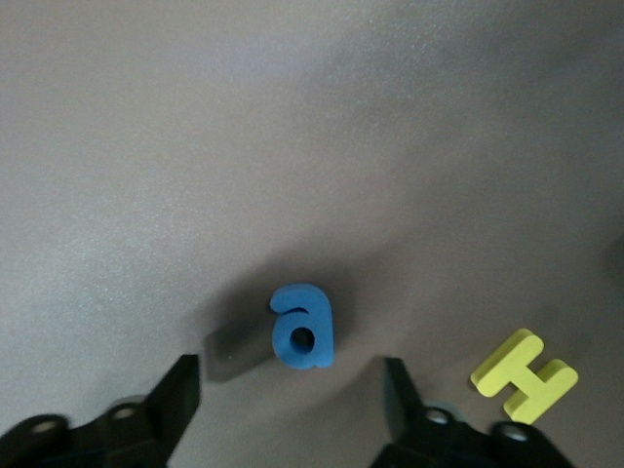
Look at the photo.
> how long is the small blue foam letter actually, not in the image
0.034 meters.
